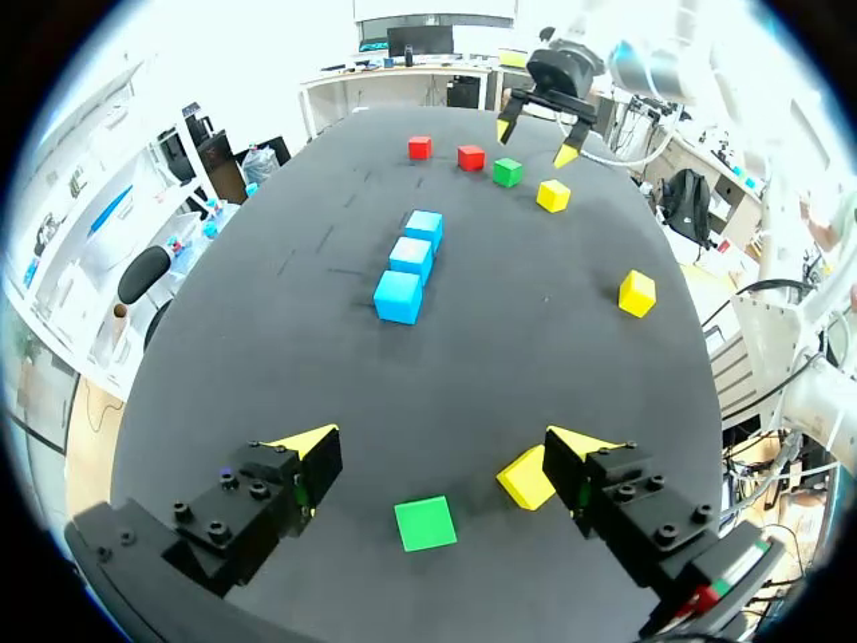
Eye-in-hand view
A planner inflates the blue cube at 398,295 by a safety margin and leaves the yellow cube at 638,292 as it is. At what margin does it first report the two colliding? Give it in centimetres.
19 cm

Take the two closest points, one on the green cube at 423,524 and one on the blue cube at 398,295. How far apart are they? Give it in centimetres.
13 cm

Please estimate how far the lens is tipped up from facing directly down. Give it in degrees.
33 degrees

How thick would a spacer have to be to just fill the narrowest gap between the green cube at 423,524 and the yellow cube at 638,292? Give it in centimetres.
23 cm

